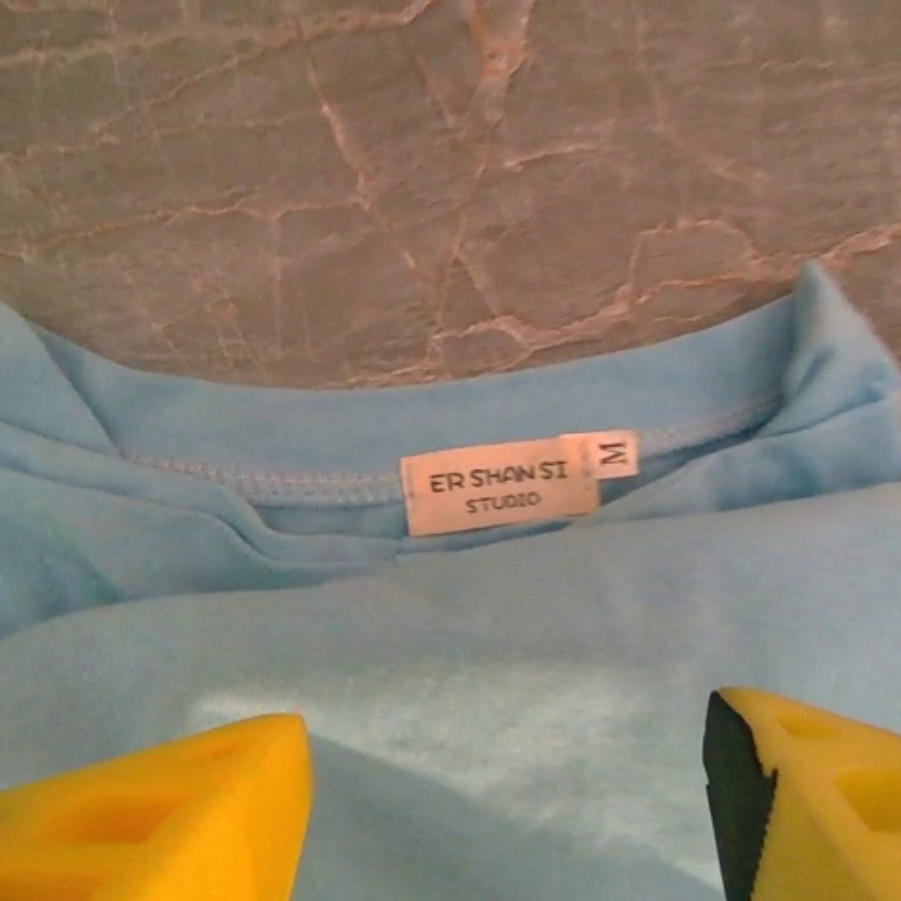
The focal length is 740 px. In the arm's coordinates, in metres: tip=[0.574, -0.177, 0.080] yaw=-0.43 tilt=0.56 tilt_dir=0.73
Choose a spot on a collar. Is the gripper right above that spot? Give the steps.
Collar: at (468, 425)
Where the gripper would land: (477, 693)
Error right in the picture ≈ 0.006 m
Error up in the picture ≈ 0.045 m
Picture right, in the arm's axes = (cos(yaw), sin(yaw)) = (cos(-0.43), sin(-0.43)) = (0.909, -0.417)
Picture up, in the arm's axes = (-sin(yaw), cos(yaw)) = (0.417, 0.909)
Move = error right * picture right + error up * picture up = 0.006 * (0.909, -0.417) + 0.045 * (0.417, 0.909) = (0.024, 0.038) m
Goal = tip + move = (0.574, -0.177) + (0.024, 0.038) = (0.598, -0.139) m
Distance to move = sqrt(0.024^2 + 0.038^2) = 0.045 m
Lined up (within 0.02 m)? 0.045 >= 0.02, so no
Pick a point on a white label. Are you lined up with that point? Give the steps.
White label: at (496, 487)
Where the gripper would land: (477, 693)
Error right in the picture ≈ 0.012 m
Error up in the picture ≈ 0.032 m
Picture right, in the arm's axes = (cos(yaw), sin(yaw)) = (cos(-0.43), sin(-0.43)) = (0.909, -0.417)
Picture up, in the arm's axes = (-sin(yaw), cos(yaw)) = (0.417, 0.909)
Move = error right * picture right + error up * picture up = 0.012 * (0.909, -0.417) + 0.032 * (0.417, 0.909) = (0.024, 0.024) m
Goal = tip + move = (0.574, -0.177) + (0.024, 0.024) = (0.598, -0.153) m
Distance to move = sqrt(0.024^2 + 0.024^2) = 0.034 m
Lined up (within 0.02 m)? 0.034 >= 0.02, so no
